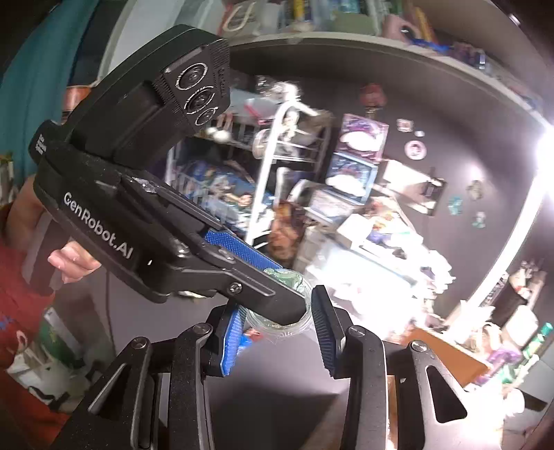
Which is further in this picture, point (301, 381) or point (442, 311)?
point (442, 311)

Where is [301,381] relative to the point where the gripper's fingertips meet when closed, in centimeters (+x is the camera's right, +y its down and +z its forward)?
(3.6, 18.1, 13.6)

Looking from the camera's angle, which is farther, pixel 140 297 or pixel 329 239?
pixel 329 239

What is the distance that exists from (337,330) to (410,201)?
515 millimetres

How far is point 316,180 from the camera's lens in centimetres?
58.3

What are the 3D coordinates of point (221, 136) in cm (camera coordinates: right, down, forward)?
(-11.2, -20.5, 39.5)

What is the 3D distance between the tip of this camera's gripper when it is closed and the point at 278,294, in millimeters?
35

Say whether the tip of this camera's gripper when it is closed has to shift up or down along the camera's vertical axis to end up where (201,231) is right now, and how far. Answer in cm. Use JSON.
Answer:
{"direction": "up", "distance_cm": 4.0}

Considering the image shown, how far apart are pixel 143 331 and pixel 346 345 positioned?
12.64 inches

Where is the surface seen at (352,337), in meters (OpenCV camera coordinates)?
(0.030, 0.040, 0.074)

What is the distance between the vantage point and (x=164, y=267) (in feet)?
0.18

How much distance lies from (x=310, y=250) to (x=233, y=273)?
0.40 m

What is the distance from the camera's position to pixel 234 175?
0.51m

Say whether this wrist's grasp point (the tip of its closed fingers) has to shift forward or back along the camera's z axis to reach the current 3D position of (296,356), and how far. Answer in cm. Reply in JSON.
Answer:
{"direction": "forward", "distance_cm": 17.6}

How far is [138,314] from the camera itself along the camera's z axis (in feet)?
0.94

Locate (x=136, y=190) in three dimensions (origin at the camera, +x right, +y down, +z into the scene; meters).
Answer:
(-0.059, -0.019, 0.075)

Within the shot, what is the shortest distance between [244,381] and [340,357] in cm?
24.7

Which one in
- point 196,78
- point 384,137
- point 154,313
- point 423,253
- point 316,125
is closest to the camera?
point 196,78

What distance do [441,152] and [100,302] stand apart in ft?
2.61

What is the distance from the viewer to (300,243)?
1.589 feet

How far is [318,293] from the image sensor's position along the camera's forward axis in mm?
112

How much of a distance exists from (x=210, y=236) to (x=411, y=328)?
0.37 m

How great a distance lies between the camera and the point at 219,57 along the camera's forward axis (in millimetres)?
76

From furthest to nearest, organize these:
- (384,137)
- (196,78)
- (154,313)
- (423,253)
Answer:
(423,253) → (384,137) → (154,313) → (196,78)

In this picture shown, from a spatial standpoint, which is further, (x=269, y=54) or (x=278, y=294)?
(x=269, y=54)

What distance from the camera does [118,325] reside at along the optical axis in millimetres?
251

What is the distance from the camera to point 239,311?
0.09 meters
